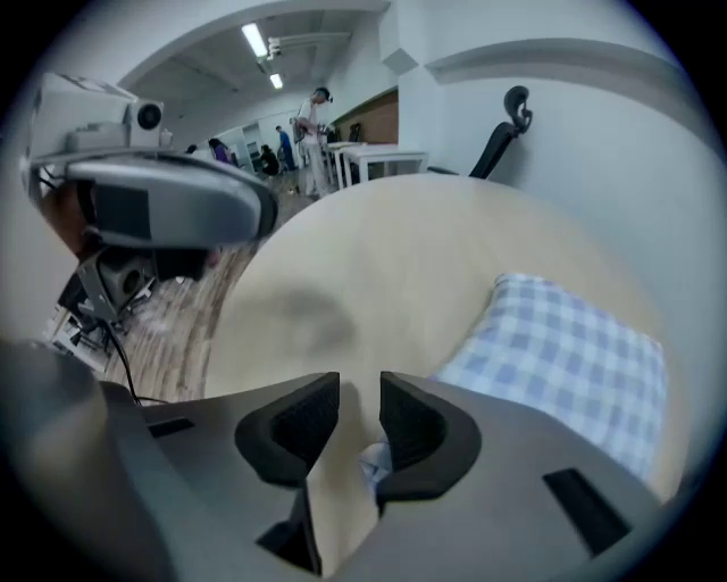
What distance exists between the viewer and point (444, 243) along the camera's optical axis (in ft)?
0.733

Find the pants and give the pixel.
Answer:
(556, 352)

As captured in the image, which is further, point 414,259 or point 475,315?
point 414,259

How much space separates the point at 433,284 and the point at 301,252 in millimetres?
183

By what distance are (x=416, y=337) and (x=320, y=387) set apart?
91 mm

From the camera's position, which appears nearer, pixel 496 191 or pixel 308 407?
pixel 308 407

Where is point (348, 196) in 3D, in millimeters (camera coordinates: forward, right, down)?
(388, -29, -224)

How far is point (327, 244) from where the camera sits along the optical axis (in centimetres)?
24.8

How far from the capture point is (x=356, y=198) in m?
0.372

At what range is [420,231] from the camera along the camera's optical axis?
25.0 cm

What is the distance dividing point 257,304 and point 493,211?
462 millimetres

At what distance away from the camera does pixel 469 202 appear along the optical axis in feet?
1.085

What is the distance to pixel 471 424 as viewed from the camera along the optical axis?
4.8cm

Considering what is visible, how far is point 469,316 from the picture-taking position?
0.145m

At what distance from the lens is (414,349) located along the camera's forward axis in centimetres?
13.4

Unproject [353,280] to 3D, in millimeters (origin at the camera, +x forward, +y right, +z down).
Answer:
(193, -7, -9)

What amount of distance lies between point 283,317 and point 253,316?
0.125 ft

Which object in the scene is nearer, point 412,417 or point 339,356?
point 412,417
